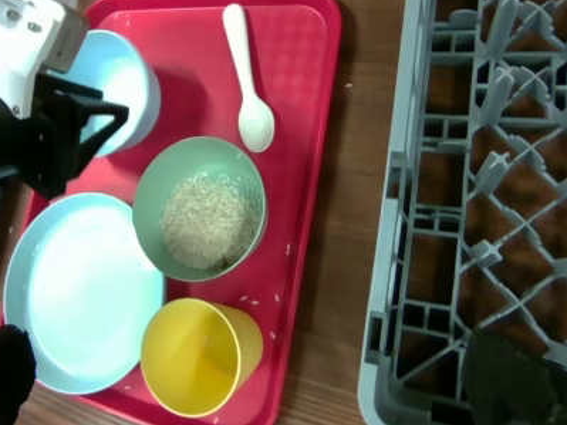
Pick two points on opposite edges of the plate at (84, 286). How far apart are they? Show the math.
Physical span ≈ 17.9 cm
Edges: (43, 211), (122, 377)
Apparent span = √((122 - 43)² + (377 - 211)²) = 184 px
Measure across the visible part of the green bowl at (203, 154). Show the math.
Physical span ≈ 11.7 cm
Edges: (144, 250), (254, 167)
Apparent span = √((254 - 144)² + (250 - 167)²) = 138 px
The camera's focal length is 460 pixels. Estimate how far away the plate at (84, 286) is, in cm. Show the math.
Distance from the camera = focal length · physical span / apparent span = 460 · 17.9 / 184 = 44.8 cm
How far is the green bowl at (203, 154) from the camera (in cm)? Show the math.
Distance from the camera = focal length · physical span / apparent span = 460 · 11.7 / 138 = 39.0 cm
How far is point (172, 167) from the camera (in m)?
0.41
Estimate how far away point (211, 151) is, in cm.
39.7
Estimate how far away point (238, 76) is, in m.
0.44
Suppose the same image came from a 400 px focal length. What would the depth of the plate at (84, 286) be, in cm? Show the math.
Distance from the camera = focal length · physical span / apparent span = 400 · 17.9 / 184 = 38.9 cm
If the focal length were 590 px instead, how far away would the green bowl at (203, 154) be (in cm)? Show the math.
Distance from the camera = focal length · physical span / apparent span = 590 · 11.7 / 138 = 50.0 cm
